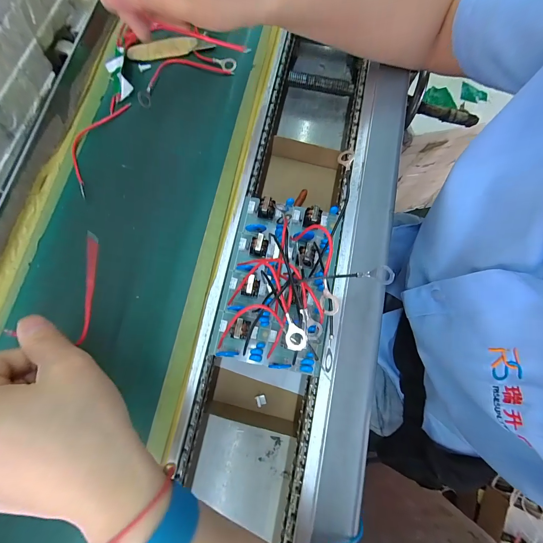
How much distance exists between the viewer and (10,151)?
1.209 ft

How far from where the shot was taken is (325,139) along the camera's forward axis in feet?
1.386

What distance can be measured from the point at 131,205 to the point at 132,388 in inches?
6.72

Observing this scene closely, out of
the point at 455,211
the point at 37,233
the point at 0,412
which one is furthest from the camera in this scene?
the point at 37,233

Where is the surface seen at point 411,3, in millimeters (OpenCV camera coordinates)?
(122, -234, 237)

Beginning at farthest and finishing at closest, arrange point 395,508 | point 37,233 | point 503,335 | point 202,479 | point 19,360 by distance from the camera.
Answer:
1. point 395,508
2. point 202,479
3. point 37,233
4. point 503,335
5. point 19,360

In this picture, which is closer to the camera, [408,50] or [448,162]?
[408,50]

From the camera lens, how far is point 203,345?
239 mm

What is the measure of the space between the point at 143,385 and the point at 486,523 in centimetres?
80.2

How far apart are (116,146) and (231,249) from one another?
166mm

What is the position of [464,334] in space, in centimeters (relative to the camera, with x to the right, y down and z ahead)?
(15.6, 5.1, 22.0)

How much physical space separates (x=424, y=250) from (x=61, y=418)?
1.009 feet

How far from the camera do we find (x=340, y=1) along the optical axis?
0.222m

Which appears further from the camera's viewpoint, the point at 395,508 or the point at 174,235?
the point at 395,508

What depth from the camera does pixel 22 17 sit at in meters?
0.345

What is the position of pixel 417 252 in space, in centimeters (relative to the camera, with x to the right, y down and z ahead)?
(15.4, -2.0, 28.7)

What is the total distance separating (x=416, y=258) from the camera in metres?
0.287

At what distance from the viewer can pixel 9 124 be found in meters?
0.359

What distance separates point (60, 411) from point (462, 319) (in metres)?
0.278

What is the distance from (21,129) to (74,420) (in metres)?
0.433

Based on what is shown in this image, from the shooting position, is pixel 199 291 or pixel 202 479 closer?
pixel 199 291

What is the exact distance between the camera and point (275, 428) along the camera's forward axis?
30.1cm

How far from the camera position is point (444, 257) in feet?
0.788
